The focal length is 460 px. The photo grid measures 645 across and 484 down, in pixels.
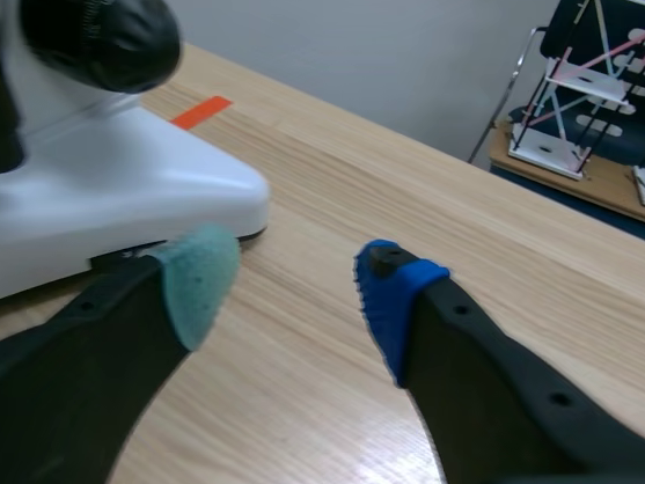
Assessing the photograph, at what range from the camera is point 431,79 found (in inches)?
48.94

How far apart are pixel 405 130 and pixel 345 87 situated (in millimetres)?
221

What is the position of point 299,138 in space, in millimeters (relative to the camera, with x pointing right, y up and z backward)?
(-20, 90, -395)

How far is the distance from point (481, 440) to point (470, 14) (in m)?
1.25

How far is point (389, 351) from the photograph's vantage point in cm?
9.4

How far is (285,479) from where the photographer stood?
0.670ft

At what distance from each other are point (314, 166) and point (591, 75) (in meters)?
0.80

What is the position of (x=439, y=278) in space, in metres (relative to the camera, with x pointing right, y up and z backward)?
(0.022, -0.007, -0.084)

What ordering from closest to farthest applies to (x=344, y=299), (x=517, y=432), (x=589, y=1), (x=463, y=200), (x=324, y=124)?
1. (x=517, y=432)
2. (x=344, y=299)
3. (x=463, y=200)
4. (x=324, y=124)
5. (x=589, y=1)

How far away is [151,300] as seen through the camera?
0.09m

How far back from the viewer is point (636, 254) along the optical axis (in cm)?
35.4

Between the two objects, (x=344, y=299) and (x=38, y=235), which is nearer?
(x=38, y=235)

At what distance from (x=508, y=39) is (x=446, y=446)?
4.206ft

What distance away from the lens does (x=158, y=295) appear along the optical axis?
0.09 meters

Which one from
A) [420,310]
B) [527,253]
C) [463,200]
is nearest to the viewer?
[420,310]

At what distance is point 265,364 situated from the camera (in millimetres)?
242

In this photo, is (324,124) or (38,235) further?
(324,124)

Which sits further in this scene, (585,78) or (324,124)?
(585,78)

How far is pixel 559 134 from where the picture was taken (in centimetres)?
102.6

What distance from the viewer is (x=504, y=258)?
1.073ft

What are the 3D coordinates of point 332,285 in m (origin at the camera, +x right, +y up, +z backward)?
(0.007, -0.027, -0.287)

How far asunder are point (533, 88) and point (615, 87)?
1.058ft

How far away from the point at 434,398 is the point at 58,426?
59mm
